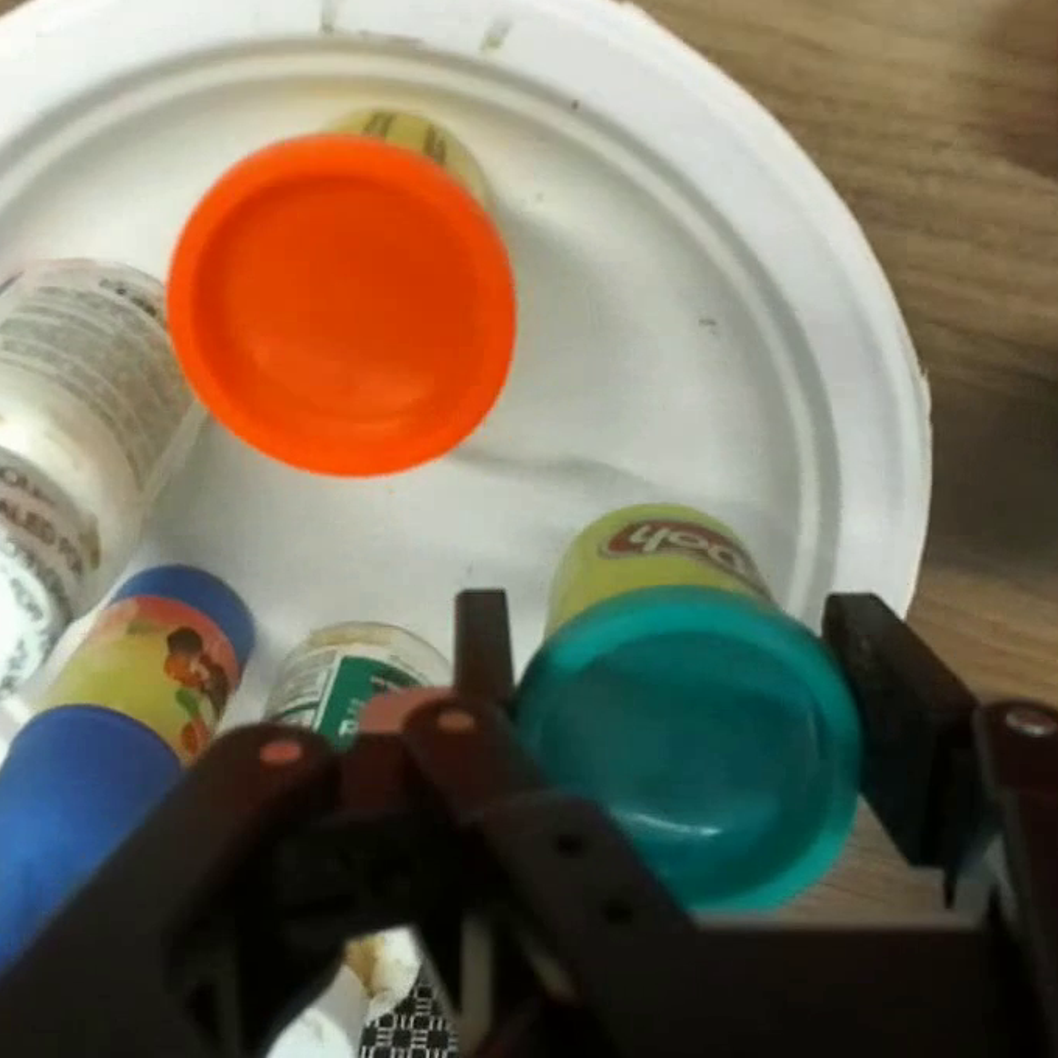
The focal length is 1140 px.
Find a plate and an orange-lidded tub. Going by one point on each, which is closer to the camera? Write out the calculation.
Plate: at (646, 344), depth ≈ 21.8 cm
Orange-lidded tub: at (343, 304), depth ≈ 16.5 cm
Comparison: 16.5 < 21.8
Answer: orange-lidded tub
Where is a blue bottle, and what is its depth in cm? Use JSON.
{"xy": [86, 784], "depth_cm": 19.3}
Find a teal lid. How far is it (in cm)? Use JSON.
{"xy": [685, 755], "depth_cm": 16.0}
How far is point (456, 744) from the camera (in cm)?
12.0
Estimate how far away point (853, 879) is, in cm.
27.8
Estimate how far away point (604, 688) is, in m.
0.16
